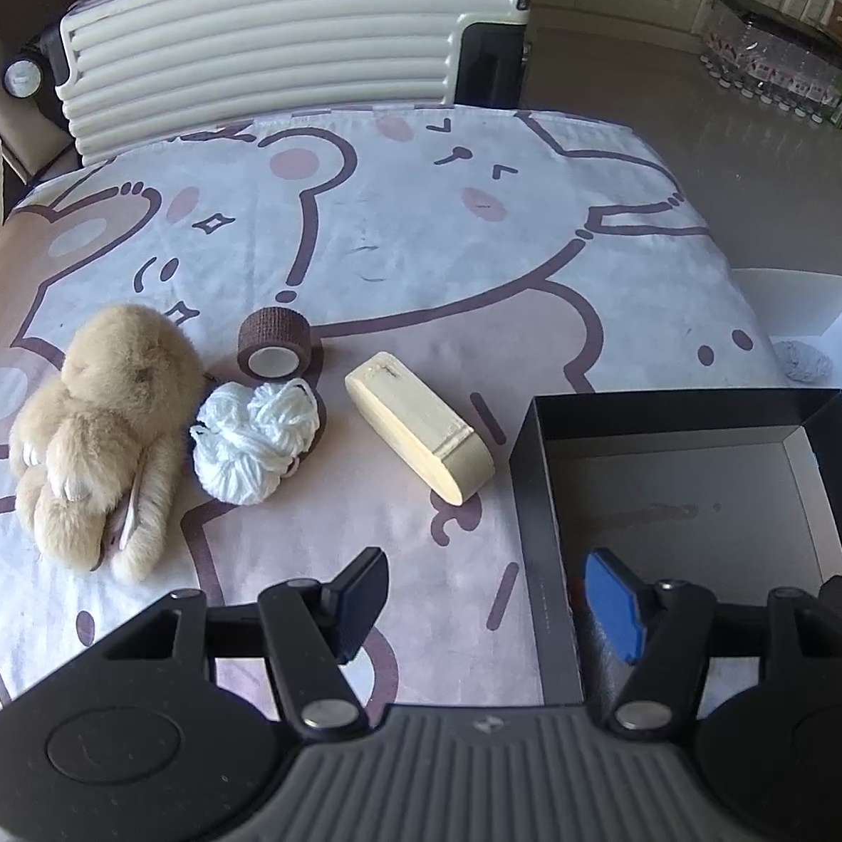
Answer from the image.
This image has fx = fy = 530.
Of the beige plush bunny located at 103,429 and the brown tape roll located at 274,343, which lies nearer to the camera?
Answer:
The beige plush bunny
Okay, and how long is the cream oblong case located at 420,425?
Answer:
89 mm
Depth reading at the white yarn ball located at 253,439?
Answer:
248 mm
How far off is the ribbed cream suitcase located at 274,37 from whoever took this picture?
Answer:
360 mm
